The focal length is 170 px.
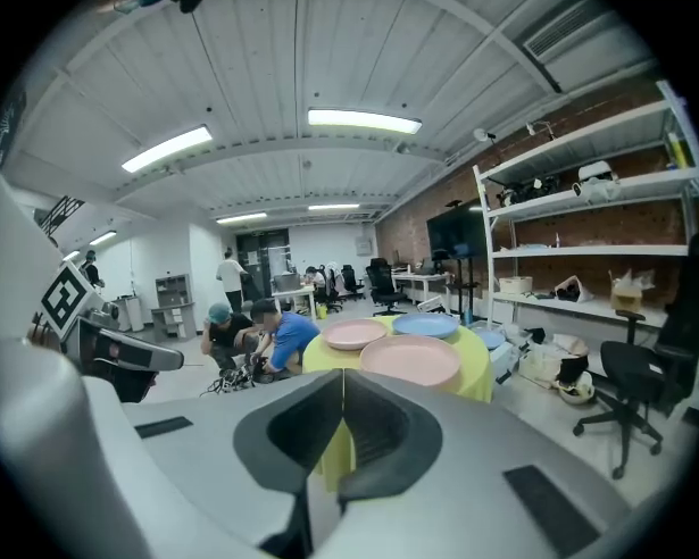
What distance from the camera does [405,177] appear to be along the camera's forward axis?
3.395m

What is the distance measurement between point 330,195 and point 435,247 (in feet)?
9.259

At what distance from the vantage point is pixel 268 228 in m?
4.989

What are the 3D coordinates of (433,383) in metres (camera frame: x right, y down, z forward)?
(0.172, 0.209, 0.294)

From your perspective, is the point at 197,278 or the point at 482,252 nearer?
the point at 482,252

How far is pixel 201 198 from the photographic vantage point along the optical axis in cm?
276.8

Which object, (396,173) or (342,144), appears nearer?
(342,144)

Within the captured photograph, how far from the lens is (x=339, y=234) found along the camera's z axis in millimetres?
5609

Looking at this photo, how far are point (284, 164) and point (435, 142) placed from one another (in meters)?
2.488

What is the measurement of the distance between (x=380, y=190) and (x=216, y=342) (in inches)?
173.51

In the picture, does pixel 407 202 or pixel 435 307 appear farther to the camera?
pixel 407 202

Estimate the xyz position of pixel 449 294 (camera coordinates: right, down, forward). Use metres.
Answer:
(1.760, 0.260, 2.770)

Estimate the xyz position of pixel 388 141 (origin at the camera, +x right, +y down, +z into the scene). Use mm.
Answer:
(591, -2099, 2188)

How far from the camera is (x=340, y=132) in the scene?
194.1 centimetres

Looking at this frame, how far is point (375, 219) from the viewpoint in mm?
5588

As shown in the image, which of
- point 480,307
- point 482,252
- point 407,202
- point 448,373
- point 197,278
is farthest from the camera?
point 407,202

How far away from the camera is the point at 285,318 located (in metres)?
1.293

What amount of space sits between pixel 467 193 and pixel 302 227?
4610 millimetres

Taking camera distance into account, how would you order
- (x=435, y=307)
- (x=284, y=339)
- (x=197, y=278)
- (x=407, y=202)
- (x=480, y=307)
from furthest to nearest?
1. (x=407, y=202)
2. (x=197, y=278)
3. (x=480, y=307)
4. (x=435, y=307)
5. (x=284, y=339)

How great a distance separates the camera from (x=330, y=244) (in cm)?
553.9

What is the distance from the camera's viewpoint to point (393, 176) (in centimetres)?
334.1

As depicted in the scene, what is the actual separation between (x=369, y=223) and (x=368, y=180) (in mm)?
2404

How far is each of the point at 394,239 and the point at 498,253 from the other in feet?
11.412
